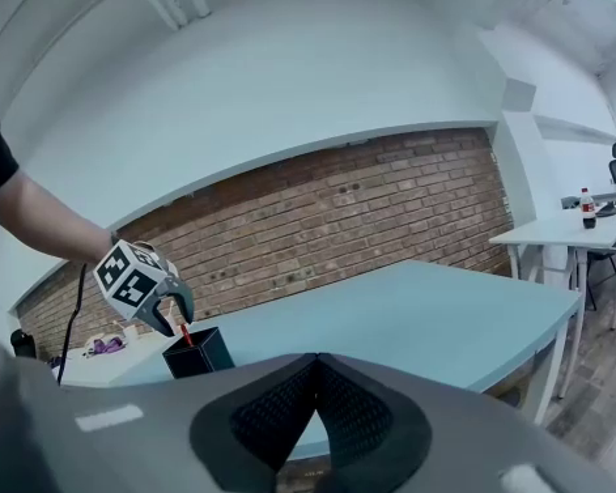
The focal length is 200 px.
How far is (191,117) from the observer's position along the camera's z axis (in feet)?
2.791

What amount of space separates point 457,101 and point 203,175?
4.638ft

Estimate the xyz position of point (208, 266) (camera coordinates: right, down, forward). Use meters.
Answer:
(-0.522, 0.098, 0.981)

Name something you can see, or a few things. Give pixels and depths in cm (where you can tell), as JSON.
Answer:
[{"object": "holder", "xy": [199, 353], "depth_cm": 28.3}, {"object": "bottle", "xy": [586, 208]}]

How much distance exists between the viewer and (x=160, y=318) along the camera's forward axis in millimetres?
303

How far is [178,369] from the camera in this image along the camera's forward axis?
281 millimetres

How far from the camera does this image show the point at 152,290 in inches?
9.98

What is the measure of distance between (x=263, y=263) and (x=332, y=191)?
1.630 ft

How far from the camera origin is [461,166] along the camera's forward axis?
3.116 ft

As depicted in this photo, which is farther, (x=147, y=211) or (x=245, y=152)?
(x=147, y=211)

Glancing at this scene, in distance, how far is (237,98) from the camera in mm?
844

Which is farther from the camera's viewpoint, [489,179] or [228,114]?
[489,179]

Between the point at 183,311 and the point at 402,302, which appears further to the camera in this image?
the point at 402,302

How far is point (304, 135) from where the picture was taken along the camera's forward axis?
2.750ft

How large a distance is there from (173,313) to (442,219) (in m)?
1.601

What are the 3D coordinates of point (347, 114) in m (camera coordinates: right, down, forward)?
(0.177, -0.624, 0.832)

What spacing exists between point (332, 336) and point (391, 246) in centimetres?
68.6

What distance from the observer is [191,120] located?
851 millimetres
